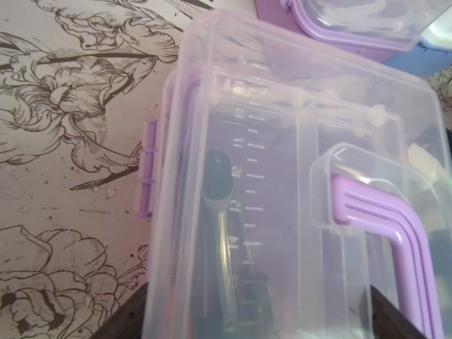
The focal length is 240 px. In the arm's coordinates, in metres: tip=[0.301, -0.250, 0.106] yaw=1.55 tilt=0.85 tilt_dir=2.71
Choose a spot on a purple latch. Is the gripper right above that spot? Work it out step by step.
Purple latch: at (388, 222)
Spot straight below the gripper: (205, 270)
Gap right in the image ≈ 0.048 m
Gap up in the image ≈ 0.027 m
Image right, in the arm's axes = (cos(yaw), sin(yaw)) = (cos(1.55), sin(1.55)) = (0.021, 1.000)
Image up, in the arm's axes = (-sin(yaw), cos(yaw)) = (-1.000, 0.021)
Move = gap right × image right + gap up × image up = 0.048 × (0.021, 1.000) + 0.027 × (-1.000, 0.021) = (-0.026, 0.049) m
New position = tip + move = (0.301, -0.250) + (-0.026, 0.049) = (0.275, -0.201) m
Length of the move = √((-0.026)² + 0.049²) = 0.055 m
Lined up (within 0.02 m)? 0.055 ≥ 0.02, so no
